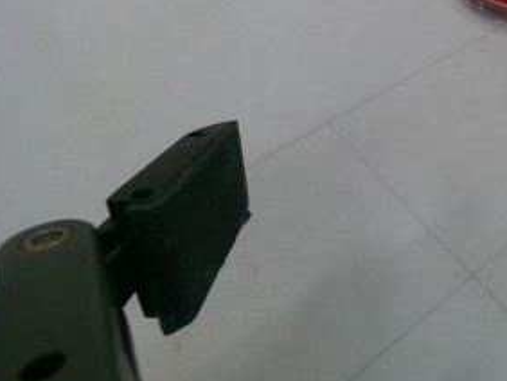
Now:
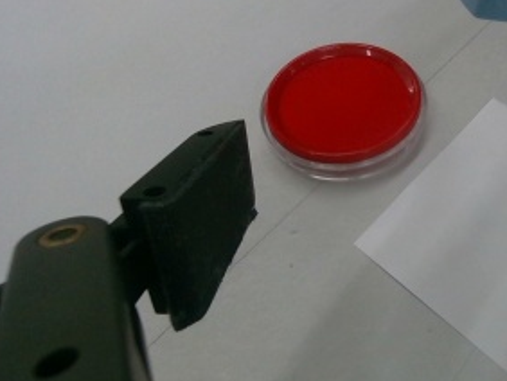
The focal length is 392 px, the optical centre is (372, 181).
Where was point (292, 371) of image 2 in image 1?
[487, 127]
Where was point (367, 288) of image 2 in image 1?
out of view
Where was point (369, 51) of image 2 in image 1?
out of view
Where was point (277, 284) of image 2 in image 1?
[471, 78]
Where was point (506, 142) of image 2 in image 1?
out of view
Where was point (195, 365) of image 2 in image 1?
[410, 113]
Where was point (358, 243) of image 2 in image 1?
out of view
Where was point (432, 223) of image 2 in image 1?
out of view
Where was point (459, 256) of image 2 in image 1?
out of view
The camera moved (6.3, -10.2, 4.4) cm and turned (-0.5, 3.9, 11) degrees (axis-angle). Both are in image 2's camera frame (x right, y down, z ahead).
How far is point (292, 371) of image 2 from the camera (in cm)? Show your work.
In image 1: (487, 127)
Lens distortion: small
With the camera's turn undone = (487, 127) rotated by (0.5, -3.9, -11) degrees = (446, 106)
Shift in y = 106 - 371 = -265 px
Pixels from centre = 106 - 181 = -75 px
Depth = (focal length · move down - pixels from centre · move ahead) / shift = (392 · (-10.2) - (-75) · 4.4) / (-265) = (-3998.4 - (-330)) / (-265) = -3668.4 / (-265) = 13.8 cm
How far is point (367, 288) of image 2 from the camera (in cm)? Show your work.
In image 1: out of view, so can't triangulate
Depth by eye ≈ 15.3 cm
